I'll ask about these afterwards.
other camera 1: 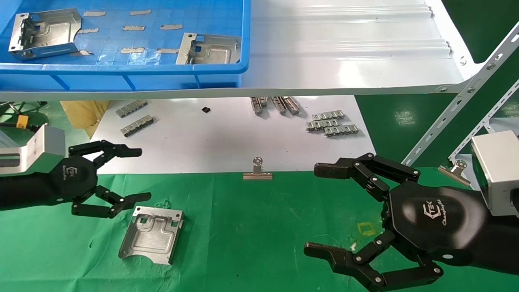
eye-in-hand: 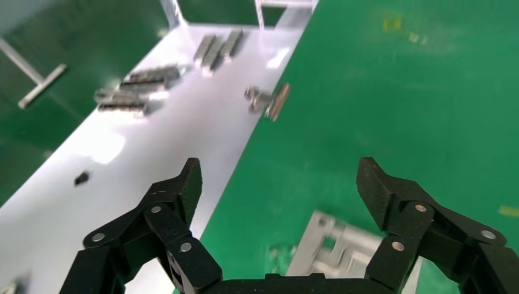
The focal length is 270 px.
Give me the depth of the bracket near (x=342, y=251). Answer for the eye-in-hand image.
26.4cm
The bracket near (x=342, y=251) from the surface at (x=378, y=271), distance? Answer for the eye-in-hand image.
20.3cm
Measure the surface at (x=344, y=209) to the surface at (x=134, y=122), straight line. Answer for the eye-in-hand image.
45.9cm
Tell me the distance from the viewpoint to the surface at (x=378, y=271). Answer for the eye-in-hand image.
7.7cm
